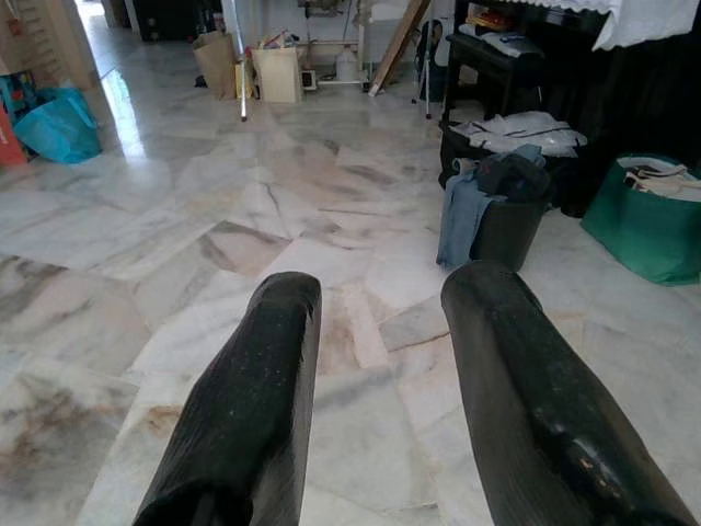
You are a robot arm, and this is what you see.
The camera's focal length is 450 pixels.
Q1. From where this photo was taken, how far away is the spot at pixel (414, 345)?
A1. around 111.4 cm

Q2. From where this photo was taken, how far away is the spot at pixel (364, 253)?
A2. around 141.4 cm

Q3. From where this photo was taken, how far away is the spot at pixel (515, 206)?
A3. around 117.4 cm

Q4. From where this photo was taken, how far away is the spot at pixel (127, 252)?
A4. around 141.0 cm

